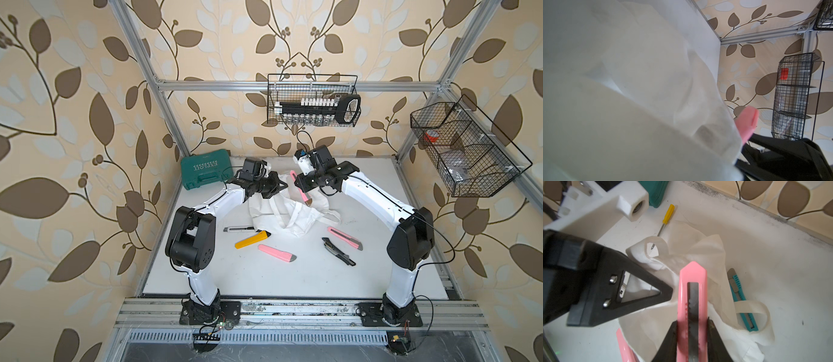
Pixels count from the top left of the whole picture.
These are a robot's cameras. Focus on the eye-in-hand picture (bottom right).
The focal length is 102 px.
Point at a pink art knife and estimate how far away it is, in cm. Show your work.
Position in the image: (692, 278)
Endpoints: (677, 311), (707, 311)
Span in pixels = 707 - 677 = 30 px
True span ≈ 2.5 cm
Distance from the camera = focal length · true span / span in pixels = 102 · 2.5 / 30 = 8.5 cm
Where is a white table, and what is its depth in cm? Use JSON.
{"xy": [786, 275], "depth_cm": 27.1}
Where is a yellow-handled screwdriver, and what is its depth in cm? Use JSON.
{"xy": [667, 214], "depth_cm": 35.3}
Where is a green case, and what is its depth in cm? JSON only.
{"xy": [656, 192], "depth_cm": 34.7}
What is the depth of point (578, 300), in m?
0.081
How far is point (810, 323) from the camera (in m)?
0.240
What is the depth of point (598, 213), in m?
0.091
